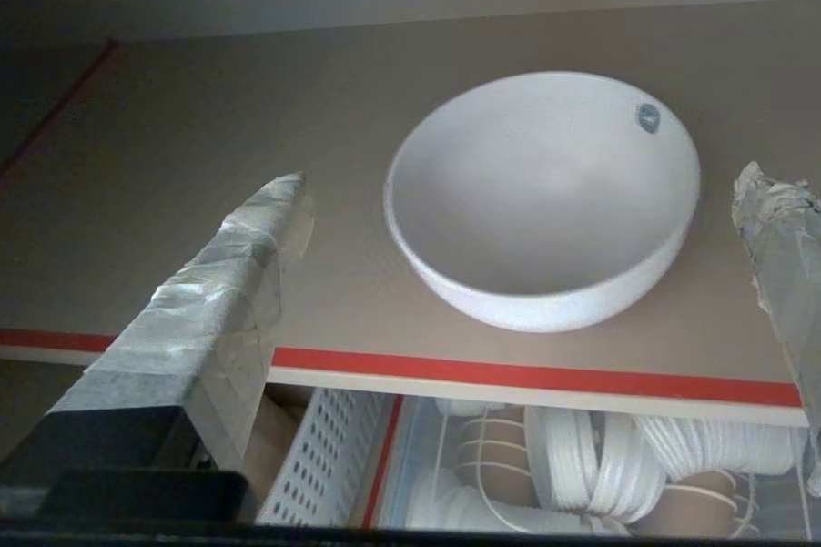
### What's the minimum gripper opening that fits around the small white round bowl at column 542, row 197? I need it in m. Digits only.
0.118

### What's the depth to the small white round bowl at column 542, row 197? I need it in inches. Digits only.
10.9

